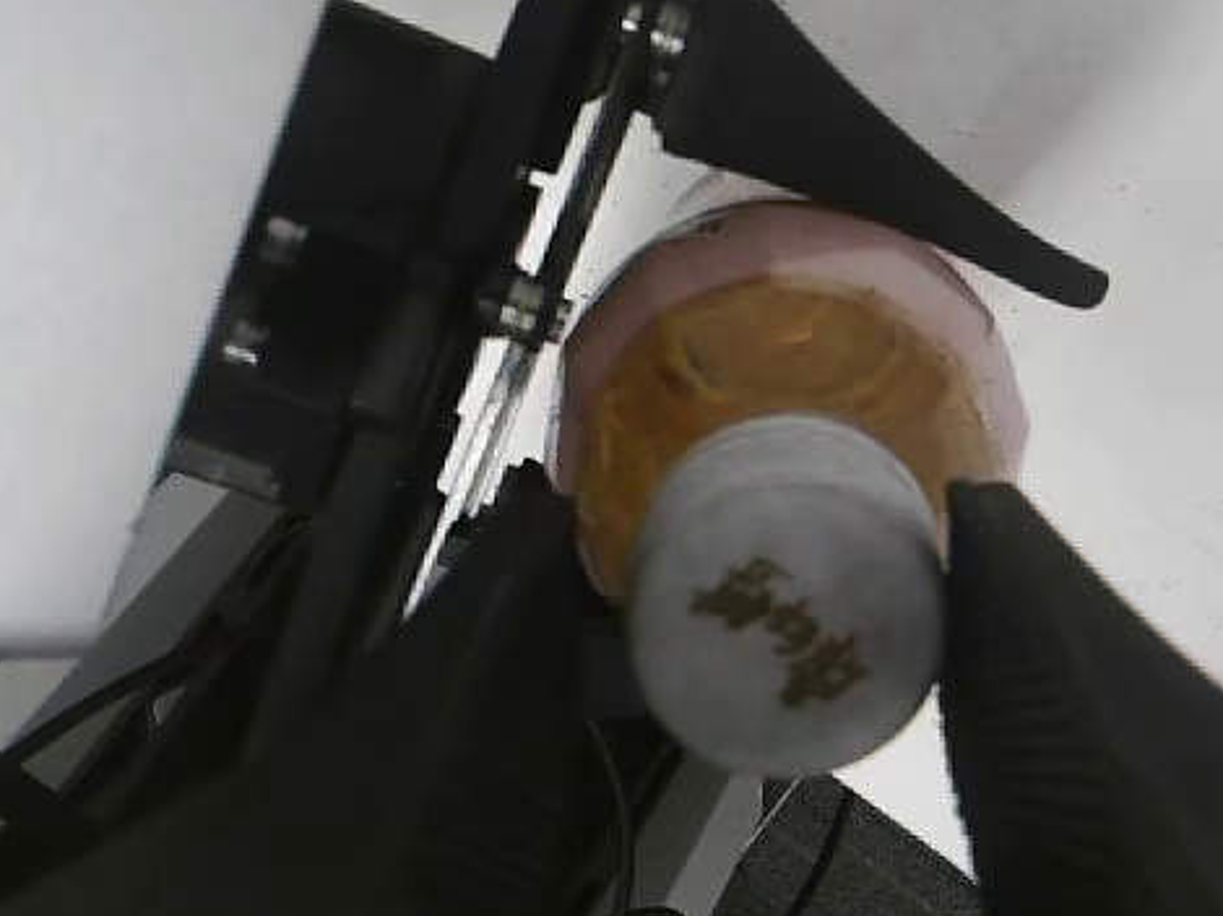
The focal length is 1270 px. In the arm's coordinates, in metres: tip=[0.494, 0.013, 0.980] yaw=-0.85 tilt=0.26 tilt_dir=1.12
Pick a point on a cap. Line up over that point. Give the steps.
Cap: at (789, 592)
Going straight down, the gripper lands at: (764, 587)
Gap right in the image ≈ 0.003 m
Gap up in the image ≈ 0.005 m
Image right, in the arm's axes = (cos(yaw), sin(yaw)) = (cos(-0.85), sin(-0.85)) = (0.660, -0.751)
Image up, in the arm's axes = (-sin(yaw), cos(yaw)) = (0.751, 0.660)
Move = gap right · image right + gap up · image up = 0.003 · (0.660, -0.751) + 0.005 · (0.751, 0.660) = (0.006, 0.001) m
New position = tip + move = (0.494, 0.013) + (0.006, 0.001) = (0.500, 0.014) m
Length of the move = √(0.006² + 0.001²) = 0.006 m
Lined up already (within 0.02 m)? 0.006 < 0.02, so yes
